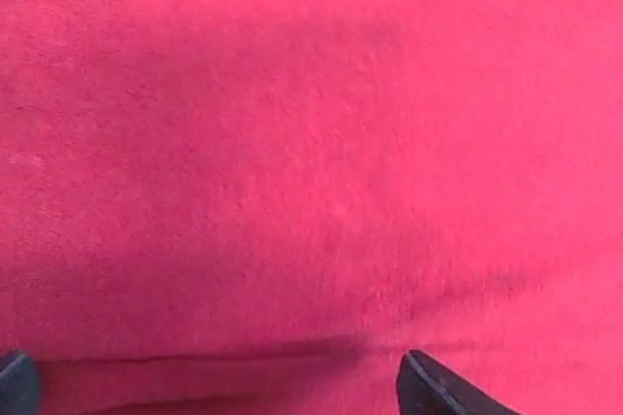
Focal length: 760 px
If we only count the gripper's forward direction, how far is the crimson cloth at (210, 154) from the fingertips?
3.6 cm

